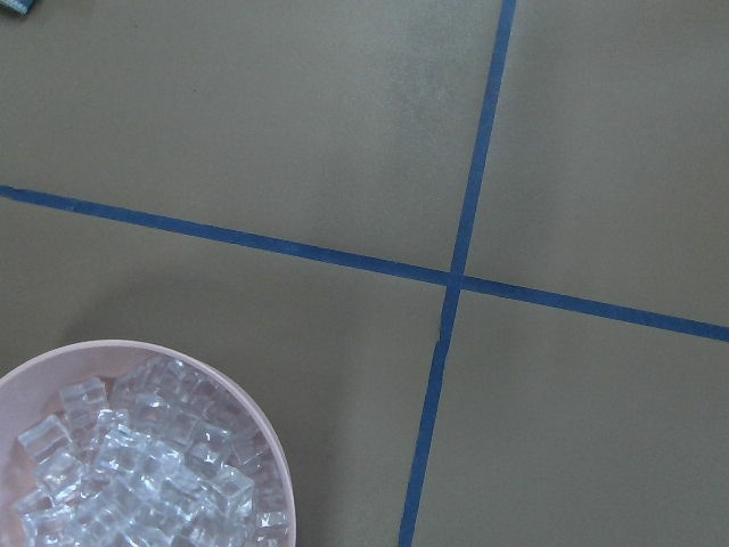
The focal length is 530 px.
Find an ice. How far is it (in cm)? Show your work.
Pixel: (47, 438)
Edge pixels: (36, 425), (54, 453)
Apparent size = √((54 − 36)² + (453 − 425)²) = 33 px
Actual size ≈ 2.2 cm
Distance from the camera = focal length × actual size / apparent size = 530 × 2.2 / 33 = 35.3 cm
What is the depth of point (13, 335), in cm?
38.8
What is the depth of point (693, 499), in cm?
36.2
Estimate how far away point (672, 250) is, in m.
0.376
